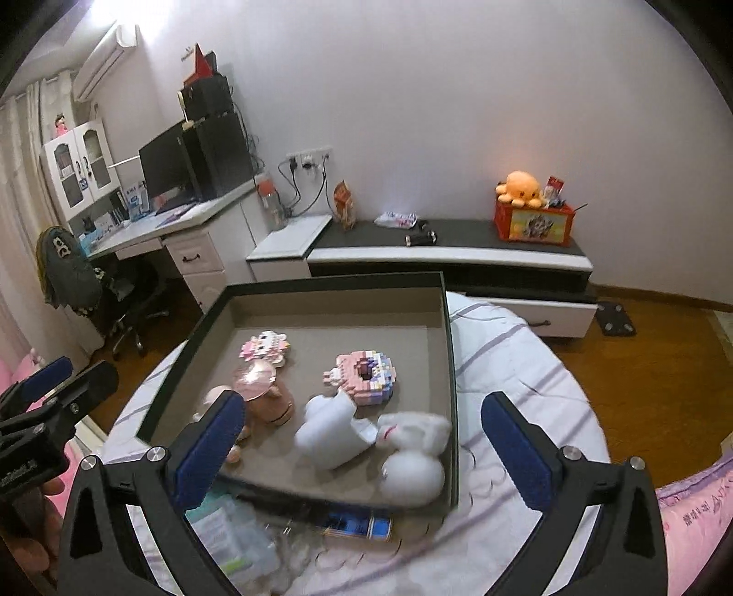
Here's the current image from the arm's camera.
the spot at pixel (267, 540) depth (from camera) (inches) = 6.0
the spot at pixel (267, 369) distance from viewpoint (inches) = 9.2
farther target (the spot at pixel (585, 350), the spot at pixel (142, 272)) = spot at pixel (142, 272)
viewer distance to the spot at pixel (438, 172) (inches) = 44.1
